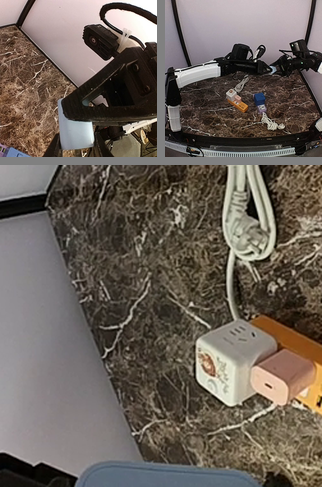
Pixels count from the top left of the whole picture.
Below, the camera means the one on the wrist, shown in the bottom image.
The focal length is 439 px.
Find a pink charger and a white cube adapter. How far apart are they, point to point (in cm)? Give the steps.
Pink charger: pixel (284, 376), depth ≈ 35.7 cm
White cube adapter: pixel (235, 360), depth ≈ 37.2 cm
Difference in the image plane ≈ 4.2 cm
Depth difference = 37.2 - 35.7 = 1.5 cm
Total distance = sqrt(difference in the image plane^2 + depth difference^2) = sqrt(4.2^2 + 1.5^2) = 4.5 cm
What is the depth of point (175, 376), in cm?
63.0
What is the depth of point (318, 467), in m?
0.433
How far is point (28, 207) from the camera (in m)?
0.921
